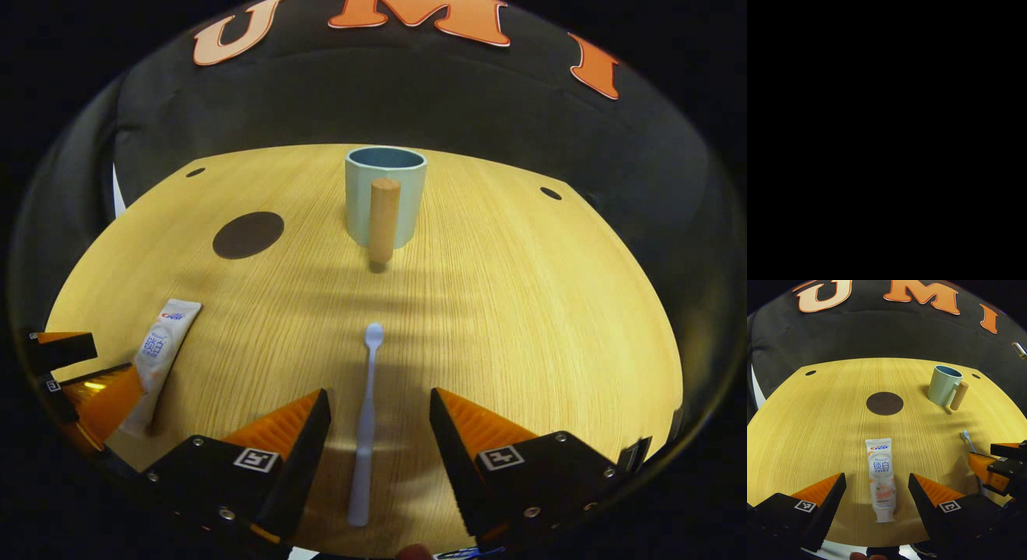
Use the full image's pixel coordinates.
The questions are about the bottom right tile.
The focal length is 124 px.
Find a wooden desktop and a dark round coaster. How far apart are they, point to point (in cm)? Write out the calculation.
Wooden desktop: at (815, 428), depth ≈ 26.4 cm
Dark round coaster: at (884, 403), depth ≈ 31.1 cm
Difference across the image ≈ 17.7 cm
Depth difference = 31.1 - 26.4 = 4.7 cm
Total distance = √(difference across the image² + depth difference²) = √(17.7² + 4.7²) = 18.3 cm
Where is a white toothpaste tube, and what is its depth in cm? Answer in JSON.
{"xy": [881, 476], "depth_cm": 17.3}
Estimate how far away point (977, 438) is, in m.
0.228
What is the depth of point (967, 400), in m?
0.322
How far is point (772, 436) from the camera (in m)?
0.245
